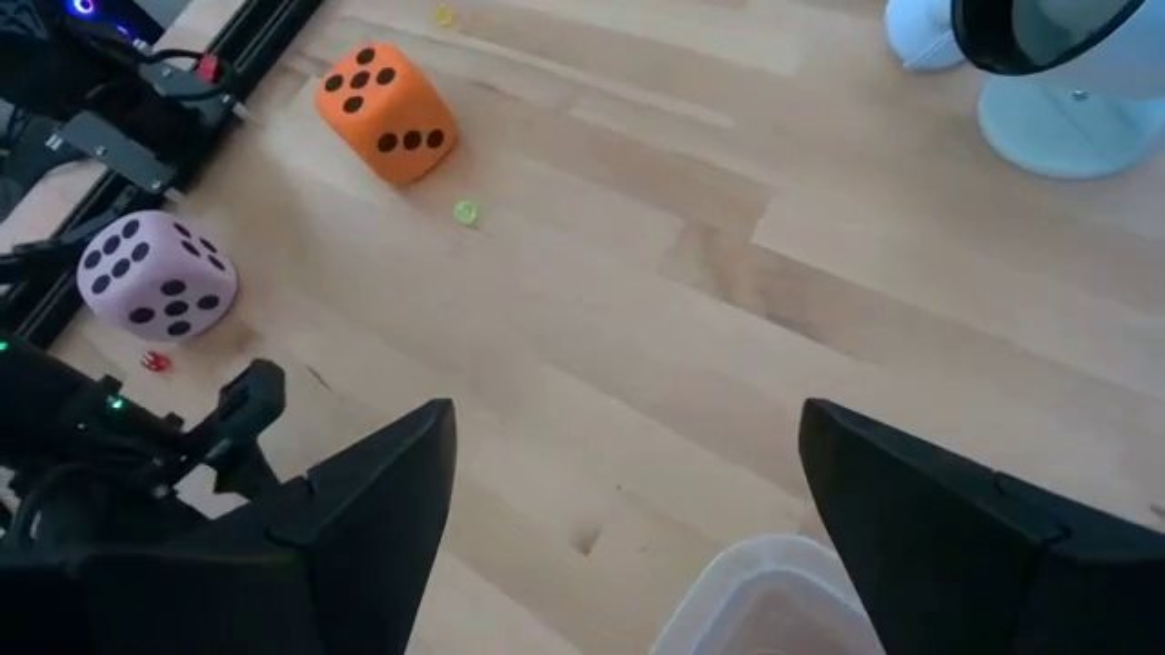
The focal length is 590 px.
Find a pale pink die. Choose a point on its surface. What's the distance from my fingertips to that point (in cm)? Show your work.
Where the fingertips would meet: at (637, 426), depth ≈ 10.9 cm
Pale pink die: at (157, 273), depth ≈ 44.7 cm
Forward = object depth − fingertip depth = 44.7 − 10.9 = 33.8 cm
Right of the fingertips ≈ -33.2 cm
Down from the fingertips ≈ -5.7 cm
Distance = √(forward² + right² + down²) = √(33.8² + (-33.2)² + (-5.7)²) = 47.7 cm
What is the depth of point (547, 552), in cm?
37.3
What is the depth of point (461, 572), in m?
0.382
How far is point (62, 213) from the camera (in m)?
0.610
